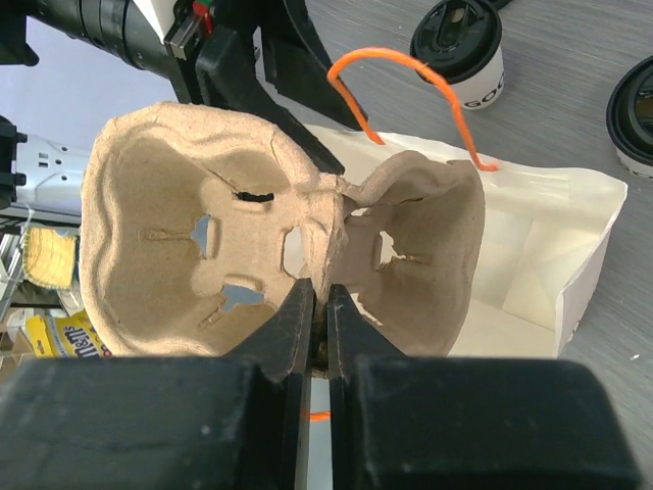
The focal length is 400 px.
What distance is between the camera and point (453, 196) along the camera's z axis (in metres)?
0.186

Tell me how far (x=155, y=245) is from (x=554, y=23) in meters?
0.499

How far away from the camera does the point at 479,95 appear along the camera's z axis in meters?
0.447

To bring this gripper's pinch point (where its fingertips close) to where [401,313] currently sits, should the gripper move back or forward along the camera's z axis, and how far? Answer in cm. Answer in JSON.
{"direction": "forward", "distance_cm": 4.9}

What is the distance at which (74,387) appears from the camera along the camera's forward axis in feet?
0.104

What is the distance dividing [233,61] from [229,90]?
1.3 centimetres

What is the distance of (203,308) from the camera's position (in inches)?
7.19

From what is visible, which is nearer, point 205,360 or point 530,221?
point 205,360

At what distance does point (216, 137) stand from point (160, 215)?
0.190 feet

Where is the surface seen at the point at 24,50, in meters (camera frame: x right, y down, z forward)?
(-0.174, -0.111, 0.228)

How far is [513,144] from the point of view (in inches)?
18.18

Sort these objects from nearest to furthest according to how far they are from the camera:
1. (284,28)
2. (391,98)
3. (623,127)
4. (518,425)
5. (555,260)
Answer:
(518,425)
(284,28)
(623,127)
(555,260)
(391,98)

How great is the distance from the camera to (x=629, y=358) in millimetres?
385

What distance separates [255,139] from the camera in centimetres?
13.5

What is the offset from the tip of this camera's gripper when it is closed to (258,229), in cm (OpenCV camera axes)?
(-2.9, -2.5, 3.4)

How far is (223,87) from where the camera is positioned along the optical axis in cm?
19.0

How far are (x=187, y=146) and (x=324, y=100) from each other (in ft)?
0.469

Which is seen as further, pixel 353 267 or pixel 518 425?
pixel 353 267

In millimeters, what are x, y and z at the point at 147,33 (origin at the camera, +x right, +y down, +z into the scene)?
(-93, -108, 203)

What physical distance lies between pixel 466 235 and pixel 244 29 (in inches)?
6.32

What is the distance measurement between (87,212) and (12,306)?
4.405ft

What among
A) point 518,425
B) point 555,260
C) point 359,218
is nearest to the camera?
point 518,425

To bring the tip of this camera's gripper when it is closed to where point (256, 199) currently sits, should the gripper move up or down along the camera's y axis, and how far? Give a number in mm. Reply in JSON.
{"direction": "up", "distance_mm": 39}

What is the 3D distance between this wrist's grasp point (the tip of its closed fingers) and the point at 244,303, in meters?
0.051

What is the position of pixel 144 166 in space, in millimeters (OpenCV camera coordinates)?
(-77, -32, 166)

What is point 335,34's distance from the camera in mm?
621

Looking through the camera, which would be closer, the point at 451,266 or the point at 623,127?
the point at 451,266
